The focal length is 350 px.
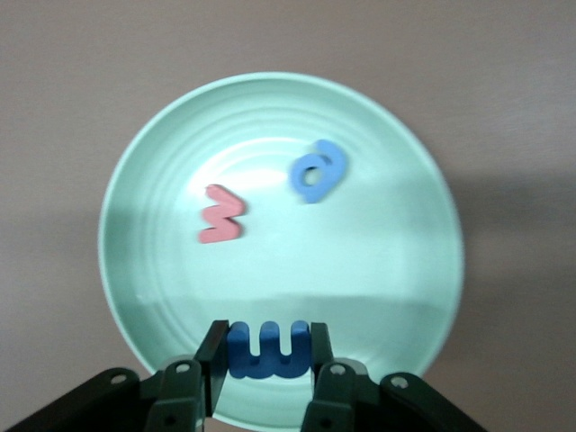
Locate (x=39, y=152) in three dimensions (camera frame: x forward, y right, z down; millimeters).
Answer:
(233, -170, -45)

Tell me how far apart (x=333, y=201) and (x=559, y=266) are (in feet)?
0.42

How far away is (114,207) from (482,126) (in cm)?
21.1

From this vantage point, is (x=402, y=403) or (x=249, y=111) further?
(x=249, y=111)

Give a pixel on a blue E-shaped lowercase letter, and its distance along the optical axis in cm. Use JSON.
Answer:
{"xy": [268, 348], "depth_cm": 14.9}

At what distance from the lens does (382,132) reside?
0.17 m

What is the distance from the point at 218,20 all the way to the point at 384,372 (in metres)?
0.22

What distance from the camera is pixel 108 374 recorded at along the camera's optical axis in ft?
0.35

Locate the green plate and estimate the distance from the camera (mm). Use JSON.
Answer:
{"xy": [116, 225], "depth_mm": 206}

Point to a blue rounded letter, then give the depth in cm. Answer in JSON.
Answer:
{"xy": [319, 171], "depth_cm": 19.6}

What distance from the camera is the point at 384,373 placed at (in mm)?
193

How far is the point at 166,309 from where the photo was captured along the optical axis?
222 millimetres

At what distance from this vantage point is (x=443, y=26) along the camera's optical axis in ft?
0.60

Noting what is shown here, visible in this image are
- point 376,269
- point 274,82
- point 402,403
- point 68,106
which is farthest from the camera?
point 68,106

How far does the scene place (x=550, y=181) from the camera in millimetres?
184

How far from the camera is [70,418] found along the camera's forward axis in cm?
9.1

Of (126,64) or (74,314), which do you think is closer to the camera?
(126,64)

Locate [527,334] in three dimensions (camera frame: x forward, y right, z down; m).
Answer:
(0.196, 0.134, 0.065)

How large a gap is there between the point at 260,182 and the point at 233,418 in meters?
0.14

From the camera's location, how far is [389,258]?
19.8 cm
